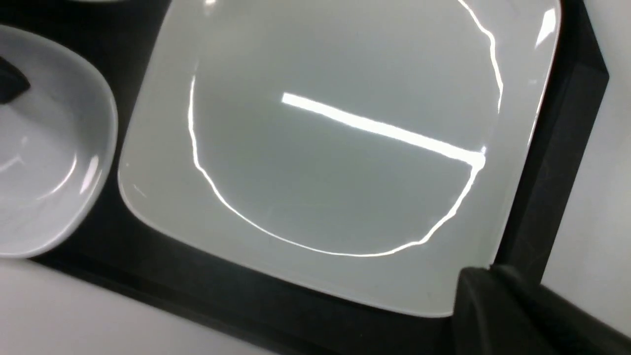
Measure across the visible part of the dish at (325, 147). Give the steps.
True size ≈ 25.9 cm
Edge pixels: (149, 65), (521, 169)
Apparent size = √((521 - 149)² + (169 - 65)²) = 386 px
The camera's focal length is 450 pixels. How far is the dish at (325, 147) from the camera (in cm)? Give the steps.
Distance = focal length × true size / apparent size = 450 × 25.9 / 386 = 30.2 cm
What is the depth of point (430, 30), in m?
0.313
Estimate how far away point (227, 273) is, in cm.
28.8
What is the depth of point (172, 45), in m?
0.295
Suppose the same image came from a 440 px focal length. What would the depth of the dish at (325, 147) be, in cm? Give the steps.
Distance = focal length × true size / apparent size = 440 × 25.9 / 386 = 29.5 cm
